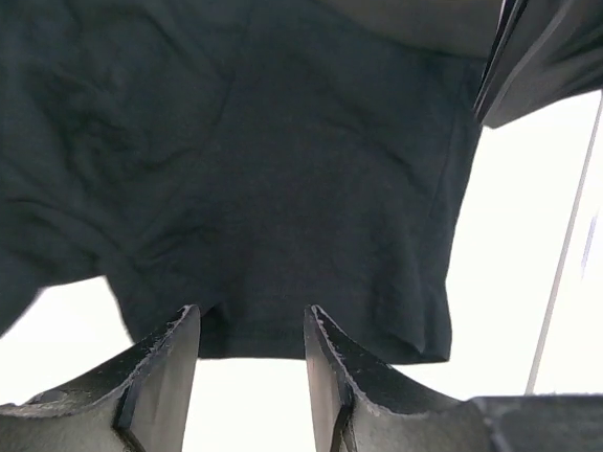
<question>How far off is the black cloth at (x=249, y=157) from the hand's fingertips? In metres, please.</question>
<answer>Looks like 0.085 meters.</answer>
